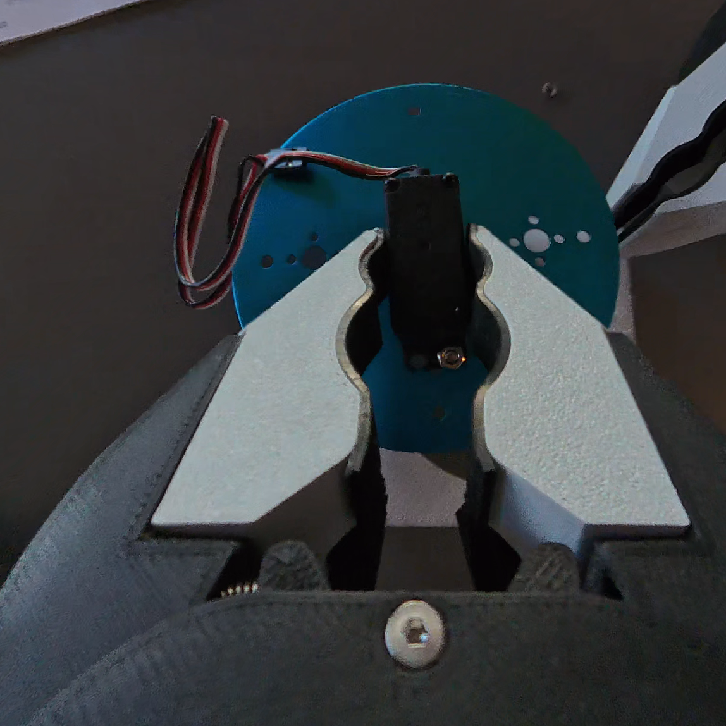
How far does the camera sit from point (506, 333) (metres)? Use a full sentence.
The estimated depth of point (506, 333) from the camera is 0.09 m.

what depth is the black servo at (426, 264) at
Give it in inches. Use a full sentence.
The distance from the camera to the black servo at (426, 264) is 5 in.

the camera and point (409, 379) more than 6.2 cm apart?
Yes.

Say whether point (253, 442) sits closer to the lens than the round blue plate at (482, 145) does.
Yes.

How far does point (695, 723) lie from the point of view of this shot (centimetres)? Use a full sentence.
The z-distance from the camera to point (695, 723) is 5 cm.

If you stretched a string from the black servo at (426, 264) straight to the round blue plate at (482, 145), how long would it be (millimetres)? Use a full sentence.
The black servo at (426, 264) and the round blue plate at (482, 145) sit about 60 mm from each other.

